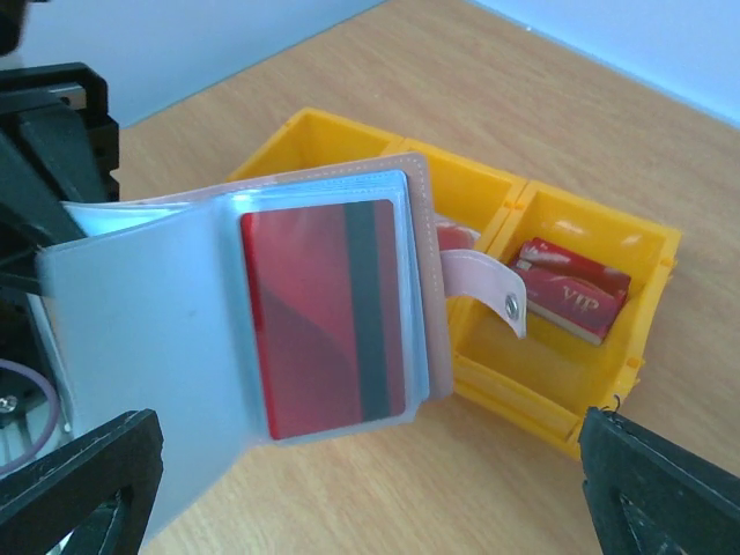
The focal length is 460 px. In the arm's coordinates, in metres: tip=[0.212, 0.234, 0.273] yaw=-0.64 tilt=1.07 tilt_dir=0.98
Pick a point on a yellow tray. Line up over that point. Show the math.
Yellow tray: at (540, 380)
Going straight down, the gripper lands at: (406, 545)
Error right in the picture ≈ 0.112 m
Error up in the picture ≈ 0.112 m
Picture right, in the arm's axes = (cos(yaw), sin(yaw)) = (cos(-0.64), sin(-0.64)) = (0.802, -0.597)
Picture up, in the arm's axes = (-sin(yaw), cos(yaw)) = (0.597, 0.802)
Move = error right × picture right + error up × picture up = 0.112 × (0.802, -0.597) + 0.112 × (0.597, 0.802) = (0.157, 0.023) m
Goal = tip + move = (0.212, 0.234) + (0.157, 0.023) = (0.369, 0.257) m
Length of the move = √(0.157² + 0.023²) = 0.159 m
Lined up to begin with (within 0.02 m)? 0.159 ≥ 0.02, so no
